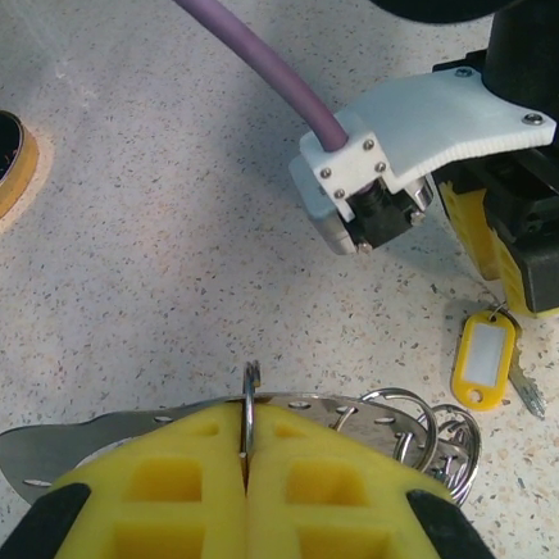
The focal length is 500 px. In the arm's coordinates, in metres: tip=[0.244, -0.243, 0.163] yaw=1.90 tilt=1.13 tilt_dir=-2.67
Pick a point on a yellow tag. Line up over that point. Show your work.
Yellow tag: pixel (490, 335)
Where the gripper would land: (352, 539)
Offset right in the image ~ 0.076 m
Offset up in the image ~ 0.082 m
Image right, in the arm's axes = (cos(yaw), sin(yaw)) = (cos(1.90), sin(1.90)) = (-0.323, 0.946)
Image up, in the arm's axes = (-sin(yaw), cos(yaw)) = (-0.946, -0.323)
Move = offset right * image right + offset up * image up = 0.076 * (-0.323, 0.946) + 0.082 * (-0.946, -0.323) = (-0.102, 0.045) m
Target = tip + move = (0.244, -0.243) + (-0.102, 0.045) = (0.142, -0.198) m
Distance to move = sqrt((-0.102)**2 + 0.045**2) = 0.111 m
Lined up already (within 0.02 m)? 0.111 >= 0.02, so no
